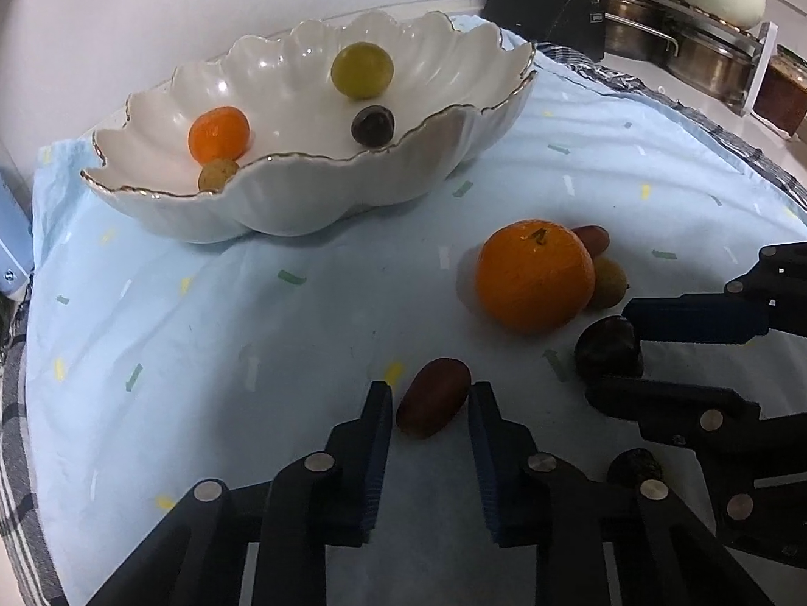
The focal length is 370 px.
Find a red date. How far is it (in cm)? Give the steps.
Location: (434, 398)
Edges: (410, 436), (458, 360)
Apparent span = √((458 - 410)² + (436 - 360)²) = 90 px
Real span ≈ 3.1 cm
Distance = focal length · real span / apparent span = 370 · 3.1 / 90 = 12.7 cm
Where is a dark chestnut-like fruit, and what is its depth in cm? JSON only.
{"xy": [609, 348], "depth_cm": 12.1}
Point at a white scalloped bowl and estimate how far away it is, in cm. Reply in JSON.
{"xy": [288, 212], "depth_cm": 12.8}
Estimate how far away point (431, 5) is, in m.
0.383
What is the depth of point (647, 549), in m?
0.050
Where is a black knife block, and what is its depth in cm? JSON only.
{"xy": [547, 2], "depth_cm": 34.1}
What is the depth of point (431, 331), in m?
0.147
